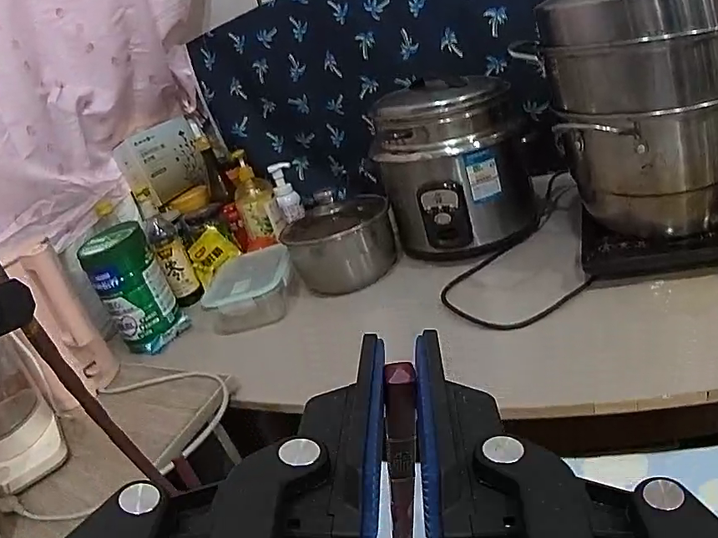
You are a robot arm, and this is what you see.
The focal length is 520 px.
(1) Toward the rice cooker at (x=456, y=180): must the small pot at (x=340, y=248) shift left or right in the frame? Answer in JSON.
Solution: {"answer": "right"}
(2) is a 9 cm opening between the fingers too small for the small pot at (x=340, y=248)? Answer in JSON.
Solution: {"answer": true}
